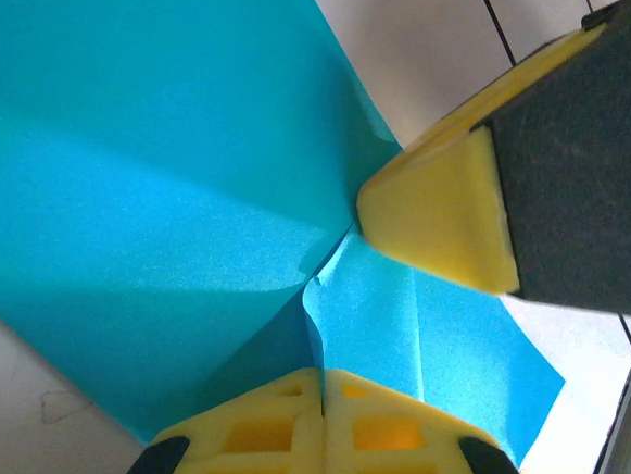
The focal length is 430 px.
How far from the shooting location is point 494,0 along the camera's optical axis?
16.8cm

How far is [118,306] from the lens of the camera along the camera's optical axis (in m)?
0.08

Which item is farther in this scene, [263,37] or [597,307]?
[263,37]

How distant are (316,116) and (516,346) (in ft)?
0.34

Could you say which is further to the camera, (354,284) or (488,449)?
(354,284)

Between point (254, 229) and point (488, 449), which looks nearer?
point (488, 449)

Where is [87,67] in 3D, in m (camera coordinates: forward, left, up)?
(0.078, 0.042, 0.031)

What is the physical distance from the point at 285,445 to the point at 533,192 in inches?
2.47

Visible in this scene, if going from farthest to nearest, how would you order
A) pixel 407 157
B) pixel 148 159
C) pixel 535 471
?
pixel 535 471 > pixel 407 157 > pixel 148 159

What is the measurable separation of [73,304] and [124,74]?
0.144 feet

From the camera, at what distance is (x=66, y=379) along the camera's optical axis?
0.07m

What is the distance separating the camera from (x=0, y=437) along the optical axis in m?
0.07

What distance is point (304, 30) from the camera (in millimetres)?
109

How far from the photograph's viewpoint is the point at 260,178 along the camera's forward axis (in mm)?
96

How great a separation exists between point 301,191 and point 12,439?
7.1 centimetres

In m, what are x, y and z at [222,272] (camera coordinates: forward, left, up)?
(0.089, 0.019, -0.007)

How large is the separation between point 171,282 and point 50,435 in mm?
31

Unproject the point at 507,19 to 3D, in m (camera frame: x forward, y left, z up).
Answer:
(0.172, -0.077, 0.088)

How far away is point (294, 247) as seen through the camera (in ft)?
0.33

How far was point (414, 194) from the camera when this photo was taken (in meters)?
0.09

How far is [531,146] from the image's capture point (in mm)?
75

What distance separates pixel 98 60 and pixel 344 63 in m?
0.06

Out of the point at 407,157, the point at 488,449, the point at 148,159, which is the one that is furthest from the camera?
the point at 407,157
